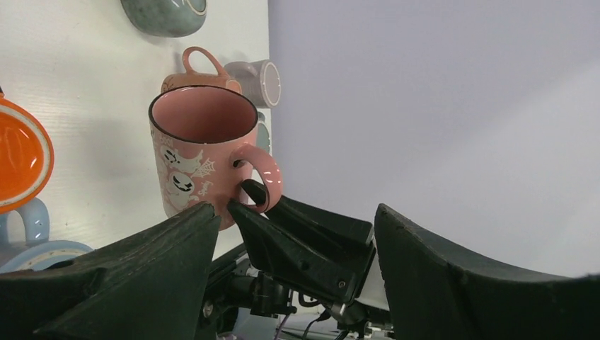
Find the distance between the point at x=93, y=70 and the camera. Reply in plain English. Close to 14.0 inches.
Report the depth value at the point at x=42, y=205. Reply in plain English. 9.7 inches or so.
I'd like to know which is nearer the camera: the point at x=548, y=49 or the point at x=165, y=163. Reply in plain English. Closer: the point at x=165, y=163
